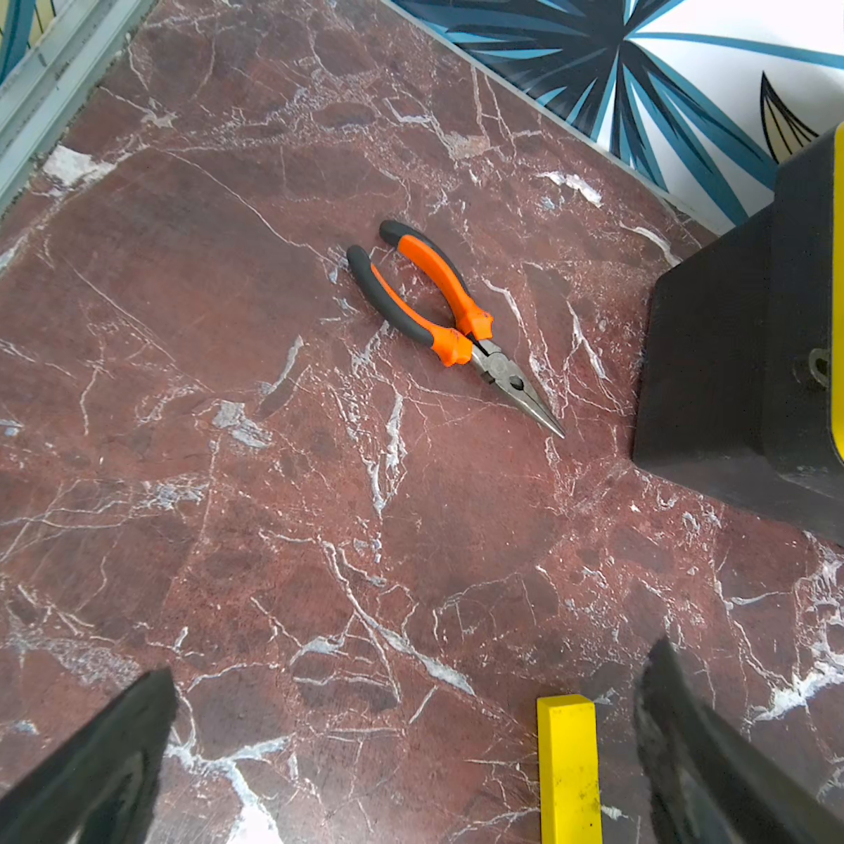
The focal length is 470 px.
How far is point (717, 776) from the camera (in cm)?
7.0
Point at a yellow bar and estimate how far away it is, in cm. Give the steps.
Location: (569, 757)
Endpoints: (539, 771), (597, 768)
Span in the image = √((597 - 539)² + (771 - 768)²) = 58 px
True span ≈ 3.2 cm
Distance = focal length · true span / span in the image = 470 · 3.2 / 58 = 25.9 cm
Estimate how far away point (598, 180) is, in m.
0.363
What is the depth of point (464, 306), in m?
0.285
